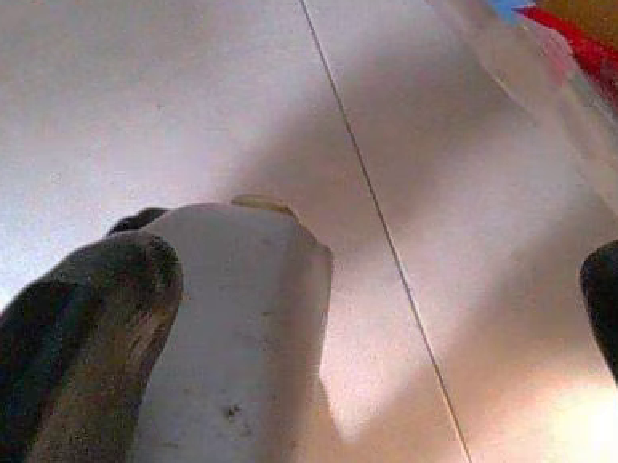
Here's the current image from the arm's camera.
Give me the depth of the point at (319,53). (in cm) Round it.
62 cm
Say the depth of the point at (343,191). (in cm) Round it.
61 cm
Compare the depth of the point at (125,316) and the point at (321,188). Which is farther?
The point at (321,188)
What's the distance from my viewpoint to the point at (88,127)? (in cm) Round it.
61 cm
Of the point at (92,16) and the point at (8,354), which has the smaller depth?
The point at (8,354)
